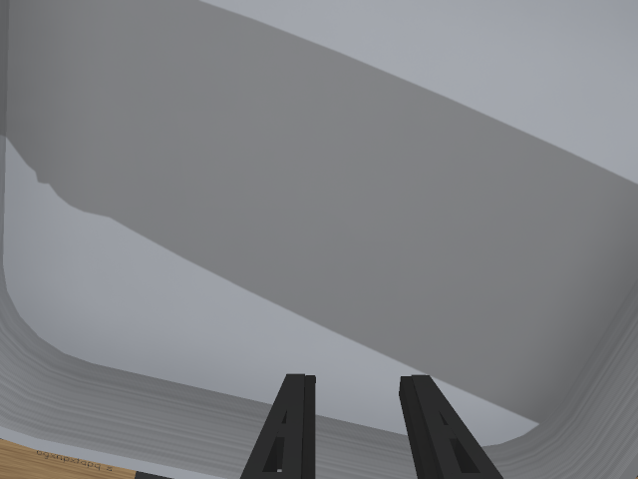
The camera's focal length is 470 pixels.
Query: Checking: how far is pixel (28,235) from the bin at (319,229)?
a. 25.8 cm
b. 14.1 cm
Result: b
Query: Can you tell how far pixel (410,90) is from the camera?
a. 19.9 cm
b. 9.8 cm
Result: a
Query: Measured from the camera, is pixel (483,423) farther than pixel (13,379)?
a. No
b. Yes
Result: b
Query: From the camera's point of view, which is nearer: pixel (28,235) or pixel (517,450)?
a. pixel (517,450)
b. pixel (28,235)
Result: b
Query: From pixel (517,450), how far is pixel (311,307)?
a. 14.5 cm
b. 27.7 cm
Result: a
